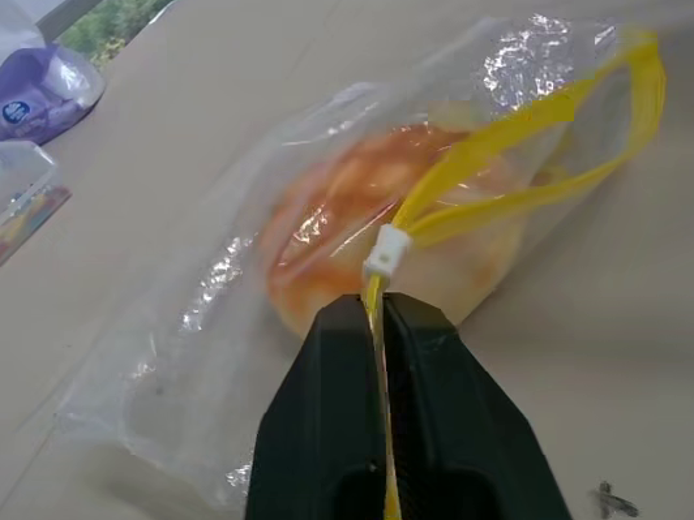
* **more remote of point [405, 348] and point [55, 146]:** point [55, 146]
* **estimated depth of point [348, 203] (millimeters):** 145
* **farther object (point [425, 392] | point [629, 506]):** point [629, 506]
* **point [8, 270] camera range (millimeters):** 310
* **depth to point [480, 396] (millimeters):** 68
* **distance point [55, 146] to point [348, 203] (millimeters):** 419
